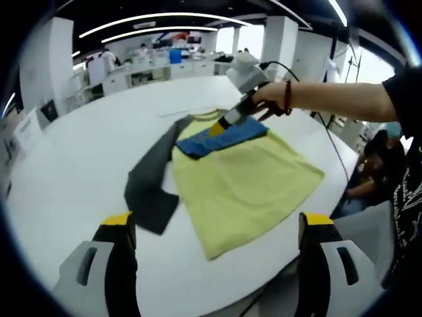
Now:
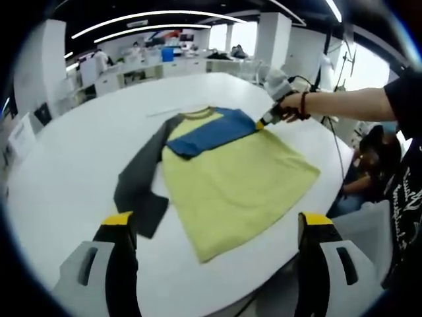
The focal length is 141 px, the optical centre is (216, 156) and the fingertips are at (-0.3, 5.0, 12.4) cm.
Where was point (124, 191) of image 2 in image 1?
[134, 188]
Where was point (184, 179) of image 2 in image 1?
[193, 178]
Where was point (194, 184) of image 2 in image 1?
[203, 183]
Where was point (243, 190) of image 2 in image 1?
[250, 190]
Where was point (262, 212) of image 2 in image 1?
[269, 211]
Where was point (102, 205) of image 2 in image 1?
[111, 201]
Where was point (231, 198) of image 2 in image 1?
[238, 197]
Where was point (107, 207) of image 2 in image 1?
[117, 204]
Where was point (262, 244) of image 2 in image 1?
[268, 242]
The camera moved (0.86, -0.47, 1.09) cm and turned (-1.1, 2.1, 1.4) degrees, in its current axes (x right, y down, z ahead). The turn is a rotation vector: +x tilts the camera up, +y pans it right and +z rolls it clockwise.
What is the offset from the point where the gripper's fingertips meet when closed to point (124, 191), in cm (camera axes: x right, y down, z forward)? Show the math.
Same point in image 1: (134, 188)
Lens distortion: too large to triangulate
Depth by eye ≈ 24.2 cm
Right of the camera ≈ -19.2 cm
Down from the camera ≈ 7.3 cm
Offset = (right, down, depth) − fingertips = (-19.2, 7.3, 24.2) − (-0.3, 5.0, 12.4) = (-18.9, 2.3, 11.8) cm
Would closing now pinch that exact spot? no
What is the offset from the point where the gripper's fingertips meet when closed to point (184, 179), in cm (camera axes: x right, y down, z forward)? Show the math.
Same point in image 1: (193, 178)
Lens distortion: small
With the camera's turn undone = (193, 178) rotated by (1.1, -2.1, -1.4) degrees = (188, 176)
Shift in x = 188 − 184 = 4 px, too small to triangulate
Depth by eye ≈ 28.2 cm
Right of the camera ≈ -6.6 cm
Down from the camera ≈ 4.9 cm
Offset = (right, down, depth) − fingertips = (-6.6, 4.9, 28.2) − (-0.3, 5.0, 12.4) = (-6.3, -0.1, 15.8) cm
Would closing now pinch that exact spot? no
